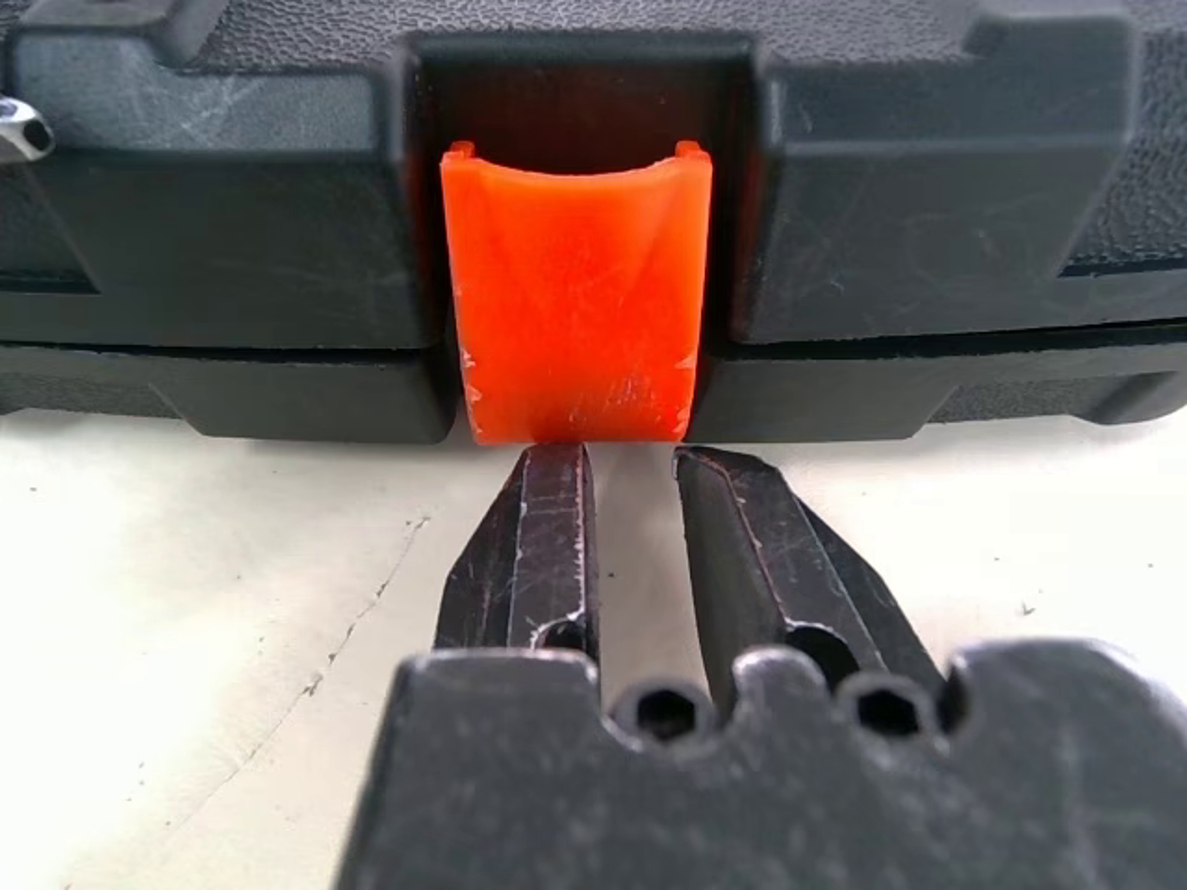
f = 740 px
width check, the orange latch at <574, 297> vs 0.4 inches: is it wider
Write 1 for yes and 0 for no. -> 1
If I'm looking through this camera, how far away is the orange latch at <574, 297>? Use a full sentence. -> Relative to the camera, the orange latch at <574, 297> sits at a depth of 7.6 centimetres.
